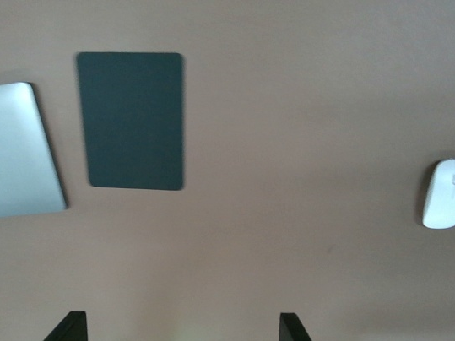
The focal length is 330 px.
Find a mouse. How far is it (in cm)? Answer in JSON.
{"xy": [447, 193], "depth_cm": 48.8}
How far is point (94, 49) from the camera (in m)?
0.476
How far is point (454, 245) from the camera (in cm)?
54.5
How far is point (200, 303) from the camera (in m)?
0.627
